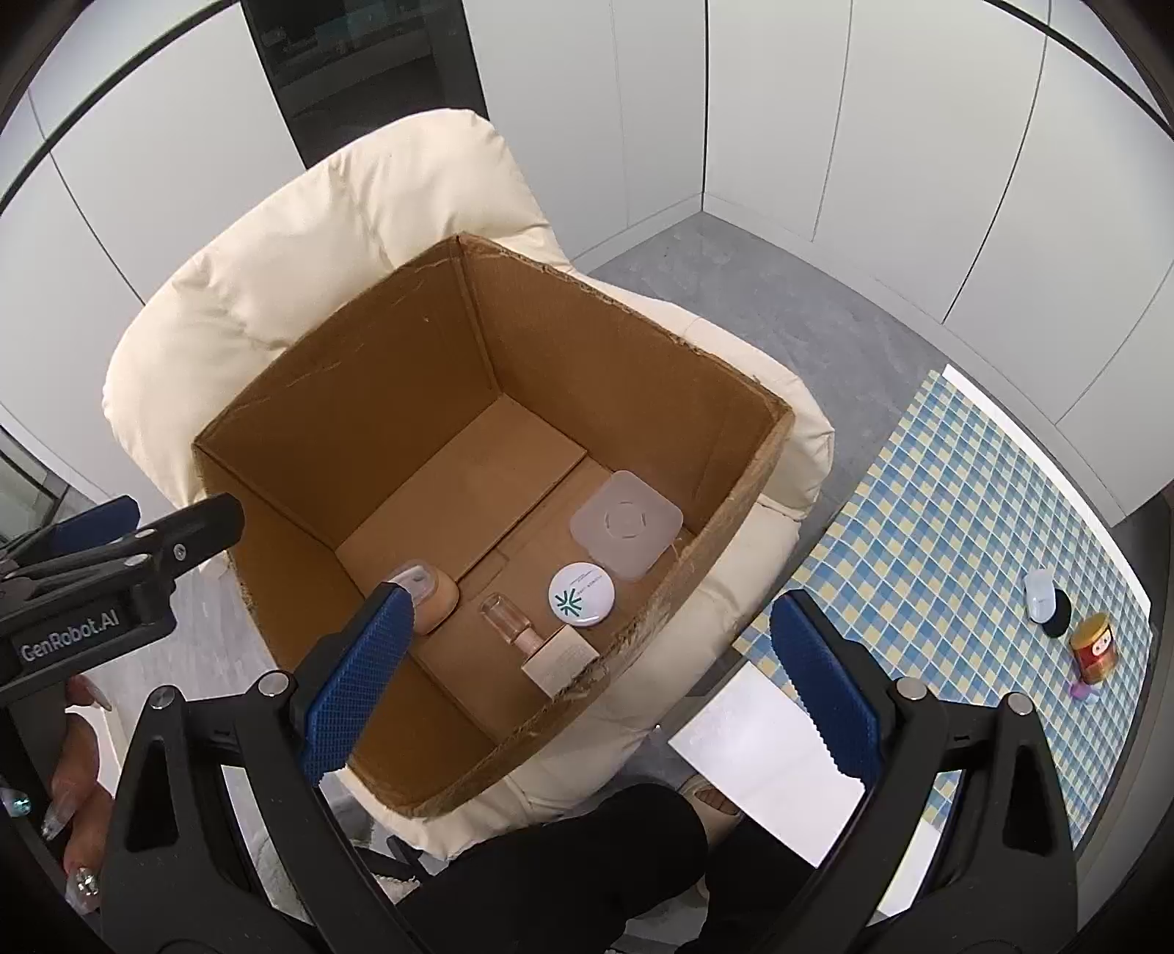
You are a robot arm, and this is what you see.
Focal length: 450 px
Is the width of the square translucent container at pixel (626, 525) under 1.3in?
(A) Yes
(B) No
B
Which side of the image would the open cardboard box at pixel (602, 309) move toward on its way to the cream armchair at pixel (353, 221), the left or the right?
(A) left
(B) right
A
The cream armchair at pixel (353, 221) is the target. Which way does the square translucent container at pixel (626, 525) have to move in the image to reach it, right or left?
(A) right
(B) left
B
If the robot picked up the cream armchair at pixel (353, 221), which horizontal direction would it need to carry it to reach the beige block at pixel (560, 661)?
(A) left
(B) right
B
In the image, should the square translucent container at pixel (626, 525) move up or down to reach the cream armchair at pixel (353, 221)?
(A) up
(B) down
A
